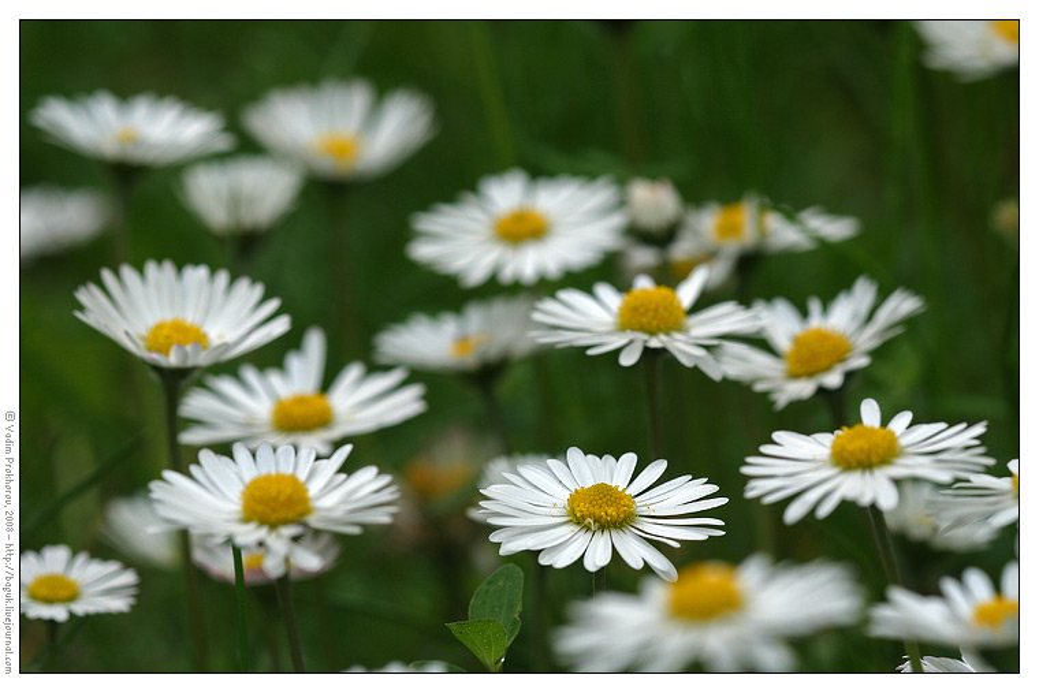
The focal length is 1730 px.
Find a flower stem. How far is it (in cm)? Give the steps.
Pixel: (290, 621)
Edges: (286, 566), (300, 673)
Size in the image = sqrt((300 - 286)^2 + (673 - 566)^2) = 108 px
Real size: about 1.0 cm
Distance from the camera = focal length * real size / size in the image = 1730 * 1.0 / 108 = 16.0 cm
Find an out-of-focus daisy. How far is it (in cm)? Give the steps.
Pixel: (711, 617)
Edges: (555, 644), (859, 595)
Size in the image = sqrt((859 - 555)^2 + (644 - 595)^2) = 308 px
Real size: about 2.8 cm
Distance from the camera = focal length * real size / size in the image = 1730 * 2.8 / 308 = 15.7 cm
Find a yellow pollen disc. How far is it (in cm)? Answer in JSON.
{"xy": [864, 447], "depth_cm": 16.3}
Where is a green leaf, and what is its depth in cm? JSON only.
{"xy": [501, 599], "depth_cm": 16.8}
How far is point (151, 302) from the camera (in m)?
0.193
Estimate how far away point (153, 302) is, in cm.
19.4
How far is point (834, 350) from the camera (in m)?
0.190
